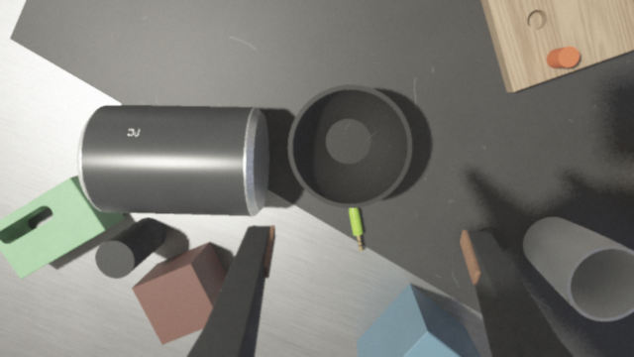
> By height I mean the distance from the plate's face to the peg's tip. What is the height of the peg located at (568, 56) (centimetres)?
Approximately 1.7 cm
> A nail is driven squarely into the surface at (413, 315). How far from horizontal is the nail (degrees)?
Approximately 0 degrees
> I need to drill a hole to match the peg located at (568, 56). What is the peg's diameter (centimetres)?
Approximately 1.3 cm
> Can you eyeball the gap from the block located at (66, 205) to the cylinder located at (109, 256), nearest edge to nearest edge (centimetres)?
Approximately 0.9 cm
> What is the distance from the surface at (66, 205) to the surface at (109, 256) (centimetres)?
Approximately 5.6 cm
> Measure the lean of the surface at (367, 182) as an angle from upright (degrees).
Approximately 30 degrees
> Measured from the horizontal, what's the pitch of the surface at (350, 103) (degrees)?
Approximately 57 degrees
